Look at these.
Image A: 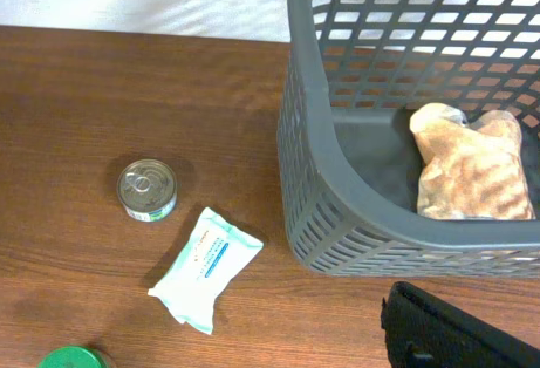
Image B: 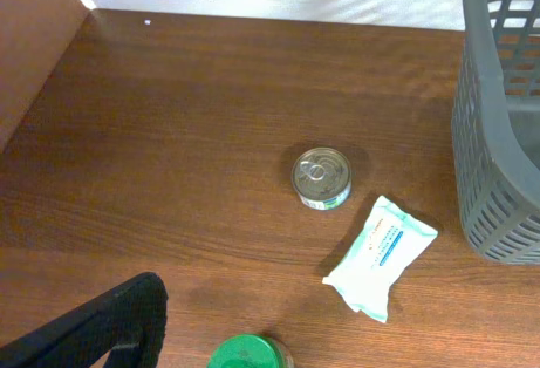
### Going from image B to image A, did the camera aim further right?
yes

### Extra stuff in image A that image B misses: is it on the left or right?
right

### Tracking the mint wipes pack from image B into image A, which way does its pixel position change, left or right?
left

